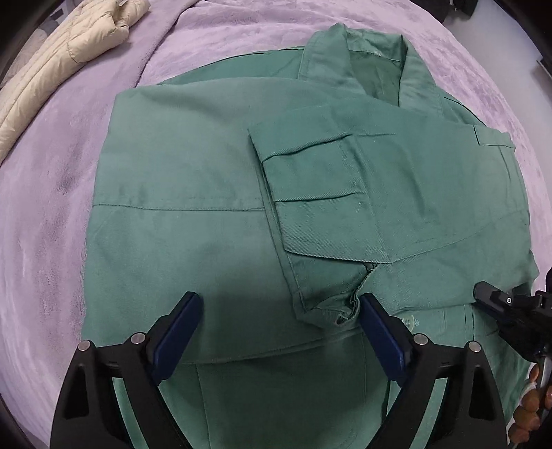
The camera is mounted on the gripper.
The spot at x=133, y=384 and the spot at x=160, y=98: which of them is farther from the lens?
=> That's the spot at x=160, y=98.
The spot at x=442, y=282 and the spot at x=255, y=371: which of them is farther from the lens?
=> That's the spot at x=442, y=282.
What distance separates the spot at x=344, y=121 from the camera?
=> I'd estimate 12.5 cm.
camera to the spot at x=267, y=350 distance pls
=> Roughly 10.8 cm from the viewpoint.
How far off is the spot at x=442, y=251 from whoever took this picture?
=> Roughly 12.5 cm from the viewpoint.
